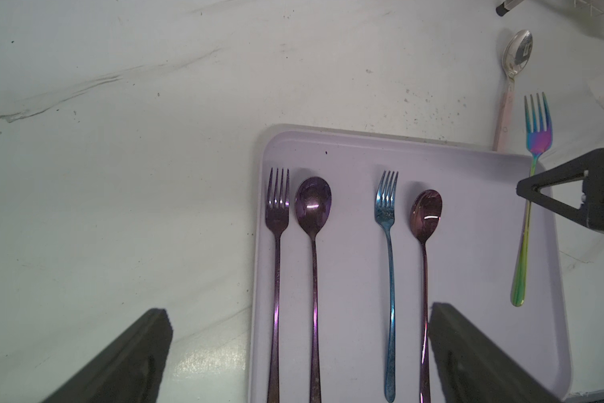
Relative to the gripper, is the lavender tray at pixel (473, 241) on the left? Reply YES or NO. NO
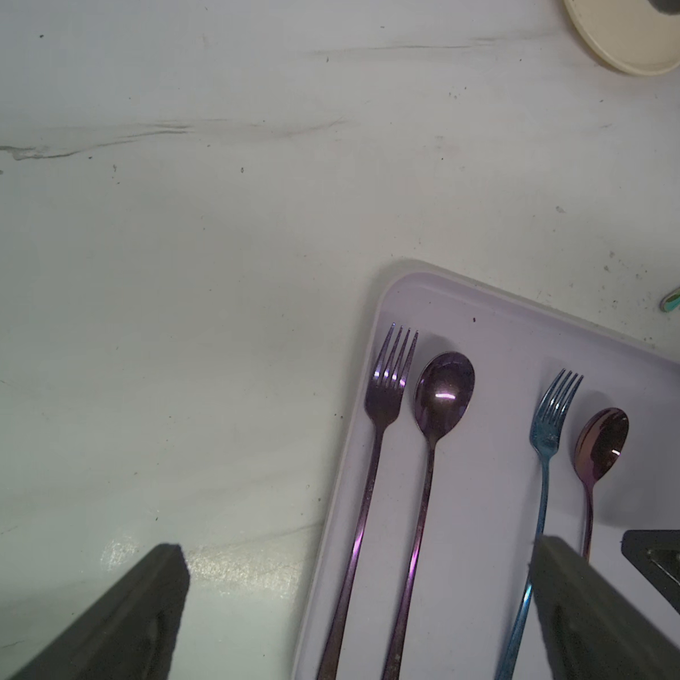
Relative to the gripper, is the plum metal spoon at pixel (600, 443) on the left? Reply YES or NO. NO
